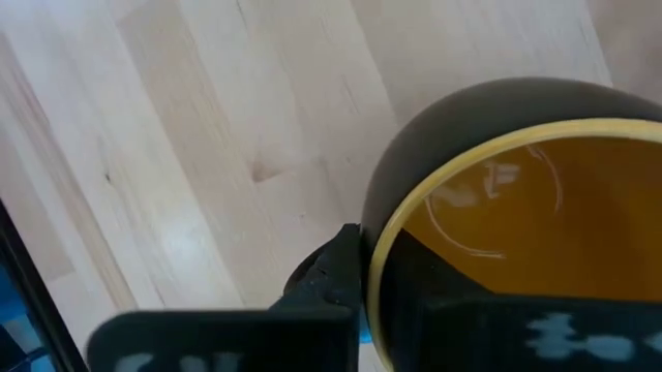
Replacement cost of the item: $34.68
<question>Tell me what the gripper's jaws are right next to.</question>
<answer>A round vessel's rim</answer>
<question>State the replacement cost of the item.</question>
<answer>The replacement cost is $34.68.</answer>
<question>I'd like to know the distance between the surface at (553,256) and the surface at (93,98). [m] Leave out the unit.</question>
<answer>0.290</answer>
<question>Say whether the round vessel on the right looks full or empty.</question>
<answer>Empty</answer>
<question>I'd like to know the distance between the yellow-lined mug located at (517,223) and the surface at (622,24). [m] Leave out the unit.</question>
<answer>0.097</answer>
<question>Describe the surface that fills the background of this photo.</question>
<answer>It is a light-coloured wooden surface with visible planks and grain.</answer>
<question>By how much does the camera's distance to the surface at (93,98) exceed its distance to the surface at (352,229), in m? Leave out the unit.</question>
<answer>0.130</answer>
